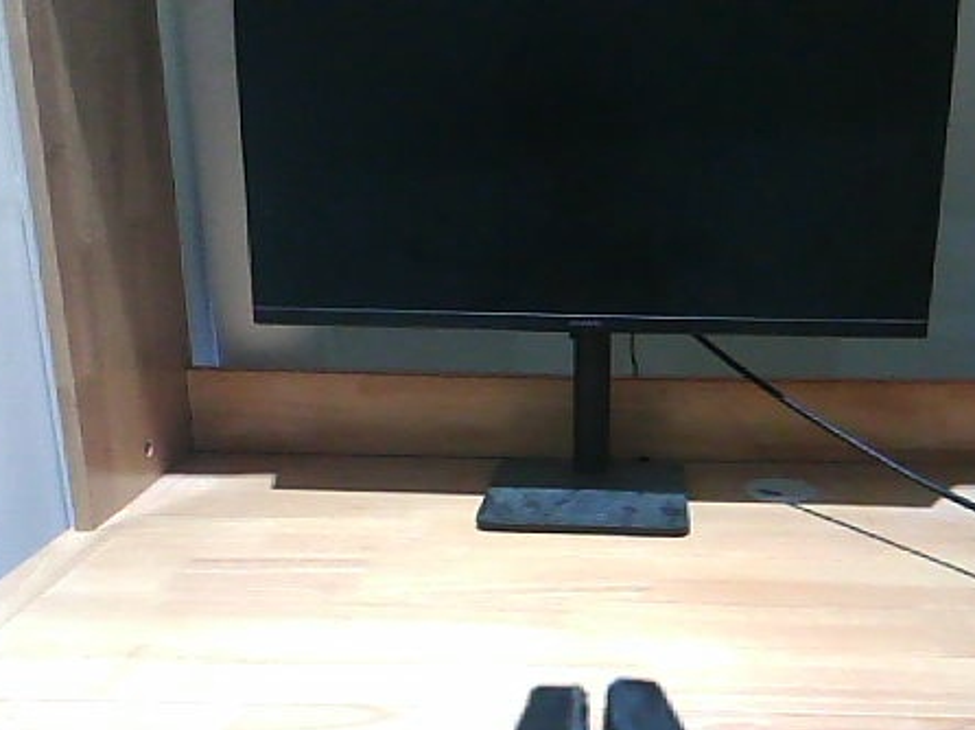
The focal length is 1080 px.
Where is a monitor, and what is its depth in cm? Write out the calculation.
Pixel: (597, 154)
Edge pixels: (250, 267), (932, 267)
Apparent span = 932 - 250 = 682 px
Actual span ≈ 53.3 cm
Distance from the camera = focal length × actual span / apparent span = 1080 × 53.3 / 682 = 84.4 cm
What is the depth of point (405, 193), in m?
0.842
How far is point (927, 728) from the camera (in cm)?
60.6
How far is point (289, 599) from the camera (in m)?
0.727
